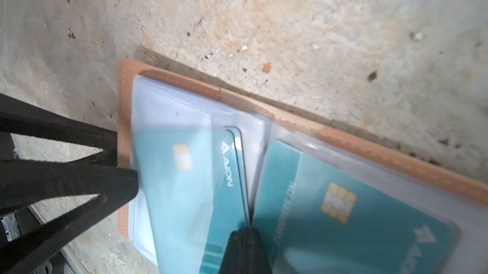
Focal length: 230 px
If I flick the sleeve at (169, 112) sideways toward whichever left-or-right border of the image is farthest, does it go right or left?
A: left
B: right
B
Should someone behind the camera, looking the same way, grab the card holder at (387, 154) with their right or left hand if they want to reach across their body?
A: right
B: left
B
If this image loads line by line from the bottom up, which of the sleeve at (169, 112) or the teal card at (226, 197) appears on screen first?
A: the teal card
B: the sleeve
A
